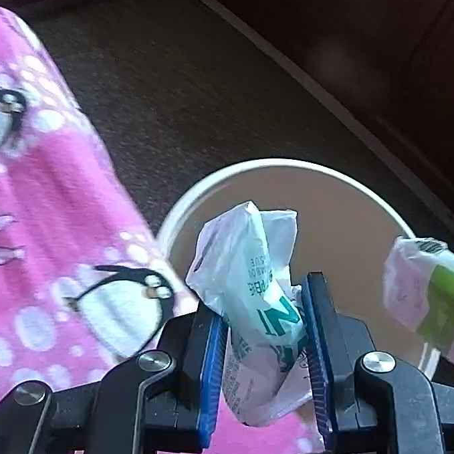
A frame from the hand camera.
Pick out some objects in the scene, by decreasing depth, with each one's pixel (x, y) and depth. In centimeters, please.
1. round white bin: [347, 232]; 44.3 cm
2. white tissue: [239, 269]; 10.1 cm

